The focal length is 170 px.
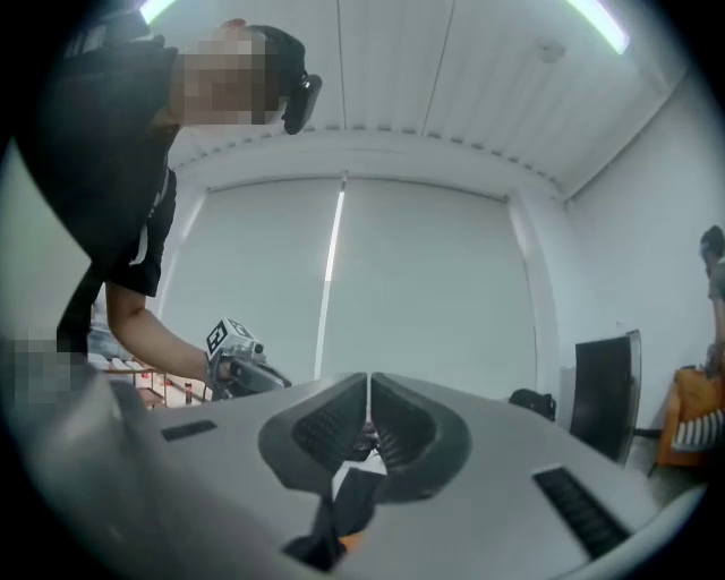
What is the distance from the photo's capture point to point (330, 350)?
107.9 centimetres

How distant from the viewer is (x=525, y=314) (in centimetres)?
116.4

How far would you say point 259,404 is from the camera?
0.196 feet

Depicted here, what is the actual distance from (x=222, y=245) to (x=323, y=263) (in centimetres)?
101.3

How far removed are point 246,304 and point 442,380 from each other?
1.51 m

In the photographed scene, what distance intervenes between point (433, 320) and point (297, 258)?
3.594 ft

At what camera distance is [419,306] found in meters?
1.17

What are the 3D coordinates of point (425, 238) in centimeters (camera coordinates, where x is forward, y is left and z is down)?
(131.8, -47.9, -39.7)

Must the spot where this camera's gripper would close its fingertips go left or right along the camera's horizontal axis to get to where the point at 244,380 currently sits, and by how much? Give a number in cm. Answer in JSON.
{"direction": "left", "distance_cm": 17.6}

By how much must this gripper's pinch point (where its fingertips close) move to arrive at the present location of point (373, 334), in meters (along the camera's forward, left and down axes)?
(1.006, -0.054, 0.262)

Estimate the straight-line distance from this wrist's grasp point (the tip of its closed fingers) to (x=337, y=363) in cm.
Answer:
106.5

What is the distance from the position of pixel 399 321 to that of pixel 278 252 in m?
1.06

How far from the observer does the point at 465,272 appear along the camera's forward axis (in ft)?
4.10

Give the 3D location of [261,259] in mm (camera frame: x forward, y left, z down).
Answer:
(1233, 838, -219)

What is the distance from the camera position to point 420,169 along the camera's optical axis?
1387 mm

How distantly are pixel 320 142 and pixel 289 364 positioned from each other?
1809mm

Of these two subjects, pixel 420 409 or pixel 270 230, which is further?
pixel 270 230

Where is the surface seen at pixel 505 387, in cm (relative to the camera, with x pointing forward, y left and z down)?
(100.3, -109.2, 78.8)

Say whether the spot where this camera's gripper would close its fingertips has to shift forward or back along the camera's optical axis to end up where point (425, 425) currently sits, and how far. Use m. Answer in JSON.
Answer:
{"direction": "back", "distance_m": 0.044}

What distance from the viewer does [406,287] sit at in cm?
120.4

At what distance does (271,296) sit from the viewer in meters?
1.15

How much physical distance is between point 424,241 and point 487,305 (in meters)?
0.72

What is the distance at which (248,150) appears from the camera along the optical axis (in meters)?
1.18

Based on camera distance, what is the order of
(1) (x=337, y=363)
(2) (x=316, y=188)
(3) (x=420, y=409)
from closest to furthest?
(3) (x=420, y=409) < (1) (x=337, y=363) < (2) (x=316, y=188)

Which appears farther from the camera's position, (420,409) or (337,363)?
(337,363)

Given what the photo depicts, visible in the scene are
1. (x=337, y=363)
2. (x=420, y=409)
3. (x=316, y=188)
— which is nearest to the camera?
(x=420, y=409)
